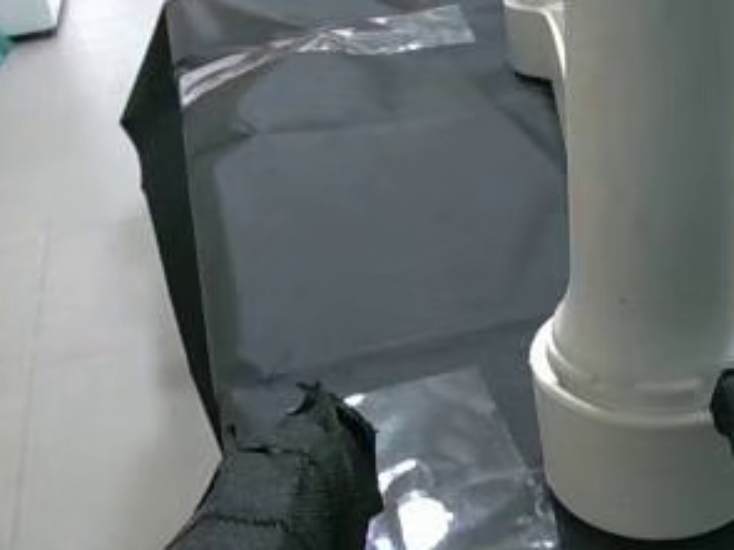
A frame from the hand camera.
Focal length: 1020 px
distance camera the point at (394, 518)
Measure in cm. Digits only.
23.0
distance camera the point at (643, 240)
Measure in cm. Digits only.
19.1
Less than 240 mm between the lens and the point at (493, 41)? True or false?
False
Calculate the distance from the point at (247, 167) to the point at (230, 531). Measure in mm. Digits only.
374
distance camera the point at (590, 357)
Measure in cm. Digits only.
20.8
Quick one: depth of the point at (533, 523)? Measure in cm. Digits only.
22.1
